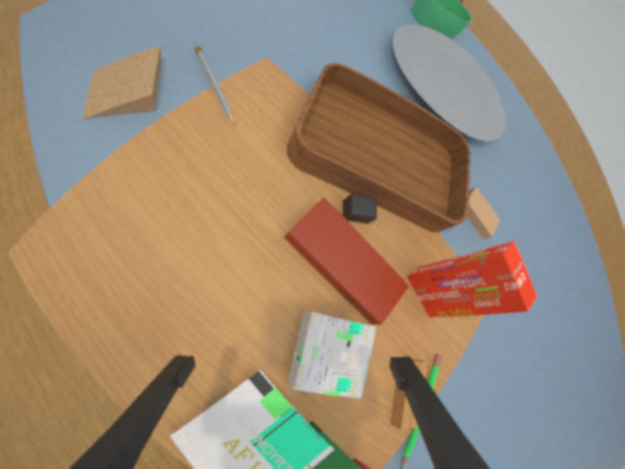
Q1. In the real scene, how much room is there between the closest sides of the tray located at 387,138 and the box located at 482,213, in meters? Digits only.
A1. 0.017

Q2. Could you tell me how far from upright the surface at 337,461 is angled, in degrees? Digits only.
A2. 90

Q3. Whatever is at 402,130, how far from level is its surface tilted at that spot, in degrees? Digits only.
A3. 1

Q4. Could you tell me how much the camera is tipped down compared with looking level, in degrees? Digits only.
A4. 67

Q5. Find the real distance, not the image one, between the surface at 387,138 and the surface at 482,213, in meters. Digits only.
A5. 0.156

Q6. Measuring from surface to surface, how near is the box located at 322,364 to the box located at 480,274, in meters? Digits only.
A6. 0.069

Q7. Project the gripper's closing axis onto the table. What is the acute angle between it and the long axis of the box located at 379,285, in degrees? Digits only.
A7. 43

